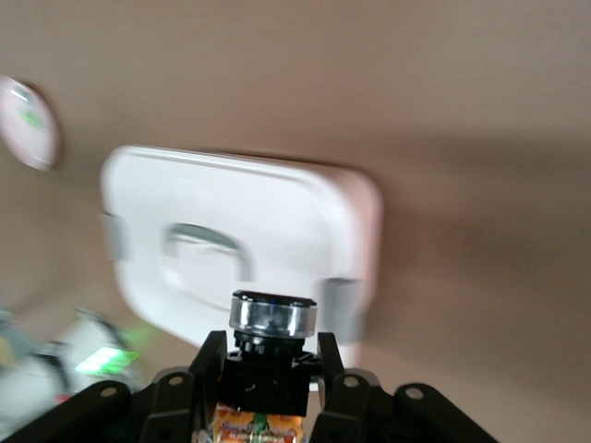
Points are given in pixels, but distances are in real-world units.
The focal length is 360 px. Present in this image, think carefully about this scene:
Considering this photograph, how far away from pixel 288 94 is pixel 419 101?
0.523 feet

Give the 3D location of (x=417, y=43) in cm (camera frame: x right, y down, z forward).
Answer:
(12.0, -17.9, 35.5)

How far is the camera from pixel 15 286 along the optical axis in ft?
3.740

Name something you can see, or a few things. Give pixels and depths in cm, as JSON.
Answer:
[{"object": "orange switch", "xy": [269, 369], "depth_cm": 13.2}]

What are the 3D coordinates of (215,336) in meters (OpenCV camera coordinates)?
(-0.035, 0.048, 0.150)

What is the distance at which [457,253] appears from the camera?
0.402 metres

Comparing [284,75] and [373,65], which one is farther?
[284,75]

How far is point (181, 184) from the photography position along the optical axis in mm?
368

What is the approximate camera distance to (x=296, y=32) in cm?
41.2

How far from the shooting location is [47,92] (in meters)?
0.704

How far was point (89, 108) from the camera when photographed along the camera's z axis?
653mm

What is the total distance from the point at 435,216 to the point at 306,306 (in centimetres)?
30.3

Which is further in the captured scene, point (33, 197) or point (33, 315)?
point (33, 315)

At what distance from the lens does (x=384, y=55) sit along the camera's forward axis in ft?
1.226

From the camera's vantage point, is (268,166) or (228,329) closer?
(268,166)

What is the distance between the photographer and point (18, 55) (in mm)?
712

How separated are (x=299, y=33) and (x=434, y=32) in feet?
0.494

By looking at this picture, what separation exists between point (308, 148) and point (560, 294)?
31.9 cm
